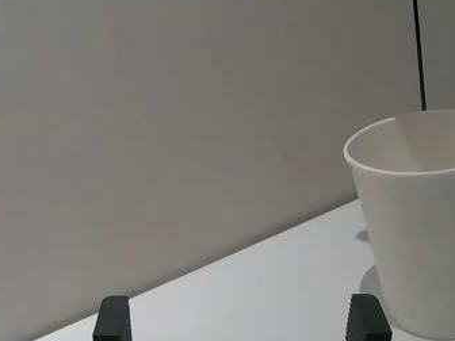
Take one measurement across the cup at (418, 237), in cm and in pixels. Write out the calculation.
True span ≈ 13.1 cm
Edge pixels: (405, 329), (438, 110)
Span in pixels = sqrt((438 - 405)^2 + (329 - 110)^2) = 221 px
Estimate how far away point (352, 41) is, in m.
0.434
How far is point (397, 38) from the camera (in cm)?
45.0
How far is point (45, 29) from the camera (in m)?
0.342
